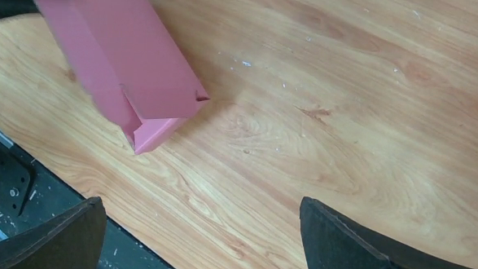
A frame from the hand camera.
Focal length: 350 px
### Please report the distance between the fingertips and the pink paper box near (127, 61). In centimeters, please. Return JSON.
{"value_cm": 13.1}

